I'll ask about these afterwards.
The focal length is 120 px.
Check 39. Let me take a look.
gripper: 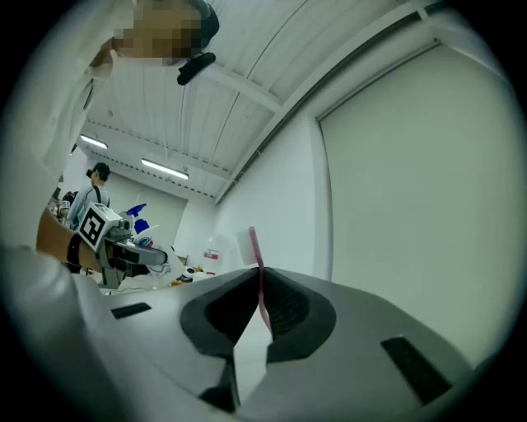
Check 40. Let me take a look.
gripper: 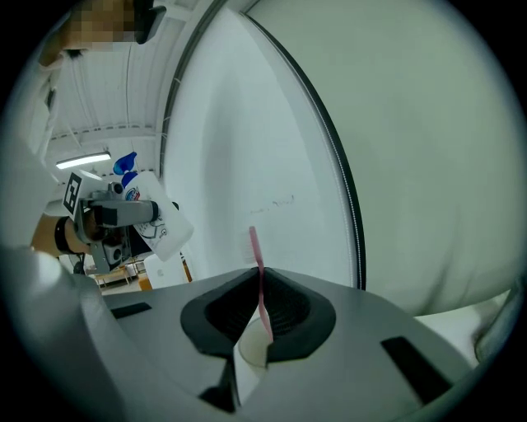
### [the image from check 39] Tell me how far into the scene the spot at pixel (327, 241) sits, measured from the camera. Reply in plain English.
Roughly 64.2 cm.

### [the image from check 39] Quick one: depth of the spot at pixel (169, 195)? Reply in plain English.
About 368.4 cm.

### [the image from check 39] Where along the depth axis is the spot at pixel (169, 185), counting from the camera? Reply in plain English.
Depth: 364.7 cm.

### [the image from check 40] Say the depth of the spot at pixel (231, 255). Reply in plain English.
Somewhere near 36.5 cm.

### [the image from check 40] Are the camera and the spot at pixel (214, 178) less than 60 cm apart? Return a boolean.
true

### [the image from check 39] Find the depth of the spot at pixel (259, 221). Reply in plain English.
That's 116.7 cm.

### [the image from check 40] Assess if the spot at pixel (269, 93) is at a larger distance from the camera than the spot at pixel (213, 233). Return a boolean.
false

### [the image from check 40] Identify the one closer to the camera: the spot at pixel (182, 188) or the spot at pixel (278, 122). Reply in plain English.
The spot at pixel (278, 122) is in front.

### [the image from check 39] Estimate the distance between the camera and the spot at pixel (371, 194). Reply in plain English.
It's roughly 52.2 cm from the lens.

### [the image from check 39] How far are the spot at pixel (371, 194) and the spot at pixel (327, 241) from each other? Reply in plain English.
It comes to 34.7 cm.

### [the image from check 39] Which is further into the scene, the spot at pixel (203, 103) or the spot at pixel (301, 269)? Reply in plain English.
I think the spot at pixel (203, 103).

